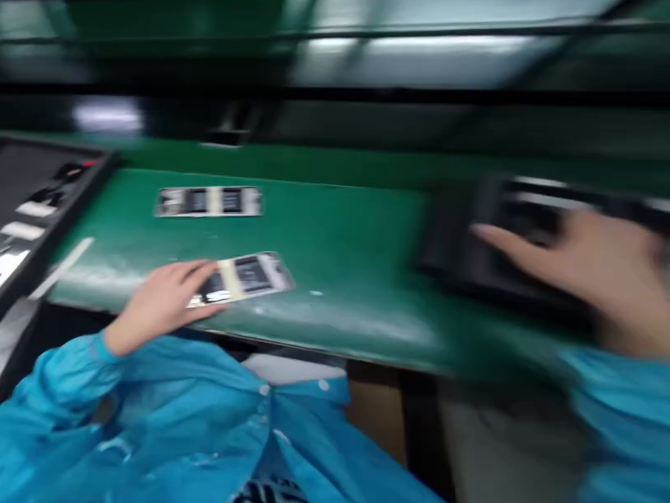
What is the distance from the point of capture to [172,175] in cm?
39.2

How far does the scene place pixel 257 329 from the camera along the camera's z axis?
1.160 ft

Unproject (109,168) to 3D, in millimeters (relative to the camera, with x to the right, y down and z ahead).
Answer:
(-346, -198, 332)

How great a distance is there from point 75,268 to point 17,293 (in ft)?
0.32

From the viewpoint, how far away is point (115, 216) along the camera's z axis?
0.32 m

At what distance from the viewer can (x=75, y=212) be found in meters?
0.29

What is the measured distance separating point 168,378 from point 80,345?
199 millimetres

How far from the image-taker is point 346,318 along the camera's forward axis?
40.2cm

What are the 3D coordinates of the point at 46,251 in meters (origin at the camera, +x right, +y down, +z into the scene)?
(-0.403, 0.006, 0.251)

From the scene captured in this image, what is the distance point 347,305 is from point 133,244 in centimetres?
31.7

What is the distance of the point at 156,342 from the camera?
17.43 inches

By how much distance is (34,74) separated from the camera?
1.876ft

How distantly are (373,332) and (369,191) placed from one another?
0.941 ft

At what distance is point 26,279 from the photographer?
22.3cm

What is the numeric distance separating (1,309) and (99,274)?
159mm

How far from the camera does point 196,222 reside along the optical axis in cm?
37.5

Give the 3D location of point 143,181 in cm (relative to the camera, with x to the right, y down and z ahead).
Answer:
(-29.2, -16.5, 36.3)

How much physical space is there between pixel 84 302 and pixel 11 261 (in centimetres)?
14.2
